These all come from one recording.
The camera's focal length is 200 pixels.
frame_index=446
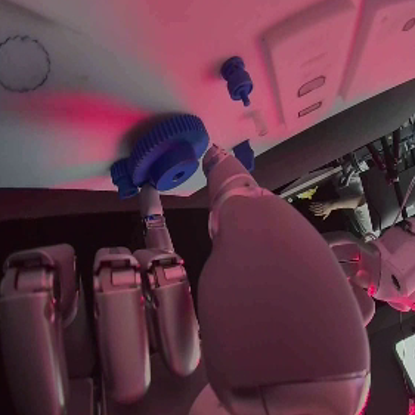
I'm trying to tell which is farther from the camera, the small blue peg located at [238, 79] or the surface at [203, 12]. the small blue peg located at [238, 79]
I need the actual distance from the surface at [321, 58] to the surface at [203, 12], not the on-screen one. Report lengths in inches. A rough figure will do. 3 inches
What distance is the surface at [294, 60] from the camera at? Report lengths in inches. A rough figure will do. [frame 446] 4 inches
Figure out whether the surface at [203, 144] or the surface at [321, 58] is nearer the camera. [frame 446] the surface at [321, 58]
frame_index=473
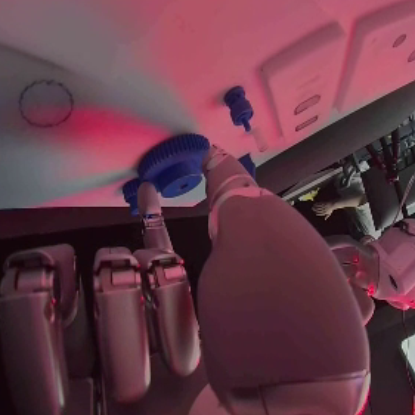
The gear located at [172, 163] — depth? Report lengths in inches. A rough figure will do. 5 inches
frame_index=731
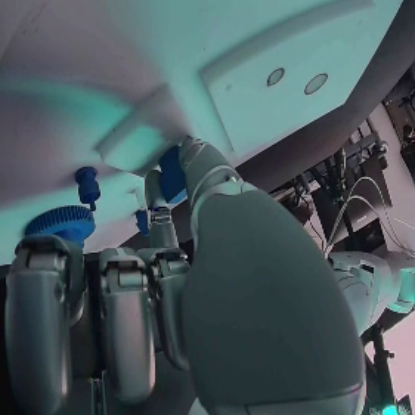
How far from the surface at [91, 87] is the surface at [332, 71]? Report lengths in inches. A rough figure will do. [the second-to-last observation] 6 inches
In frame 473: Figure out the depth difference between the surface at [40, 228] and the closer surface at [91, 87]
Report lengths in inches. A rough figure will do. 4 inches
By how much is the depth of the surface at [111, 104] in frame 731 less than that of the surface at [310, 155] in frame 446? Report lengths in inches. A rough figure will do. 12 inches
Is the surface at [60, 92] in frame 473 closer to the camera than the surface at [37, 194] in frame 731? yes
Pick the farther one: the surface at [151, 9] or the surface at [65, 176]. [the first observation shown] the surface at [65, 176]
